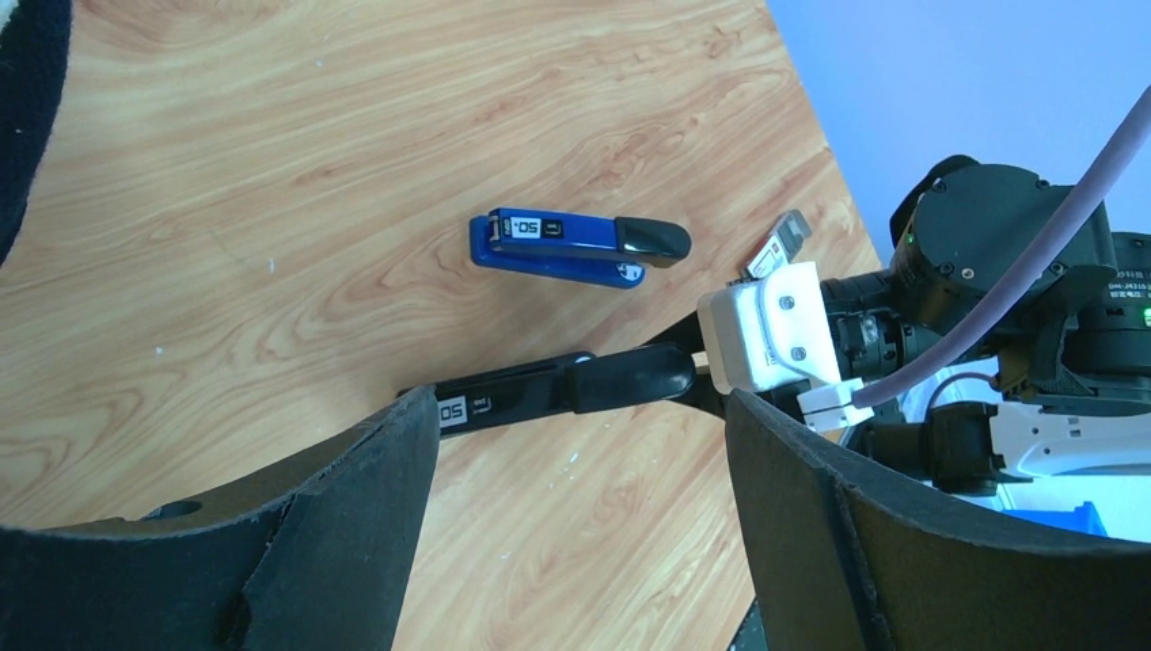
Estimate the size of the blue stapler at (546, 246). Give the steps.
Real span ≈ 14.8 cm
Edge pixels: (470, 240), (685, 257)
Apparent span = √((685 − 470)² + (257 − 240)²) = 216 px
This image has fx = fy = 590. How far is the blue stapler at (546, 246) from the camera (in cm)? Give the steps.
Distance = focal length × real span ÷ apparent span = 590 × 14.8 ÷ 216 = 40.4 cm
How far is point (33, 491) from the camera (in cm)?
22.8
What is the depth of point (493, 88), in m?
0.416
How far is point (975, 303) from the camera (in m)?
0.224
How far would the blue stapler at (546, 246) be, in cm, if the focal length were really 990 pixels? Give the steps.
Distance = focal length × real span ÷ apparent span = 990 × 14.8 ÷ 216 = 67.8 cm
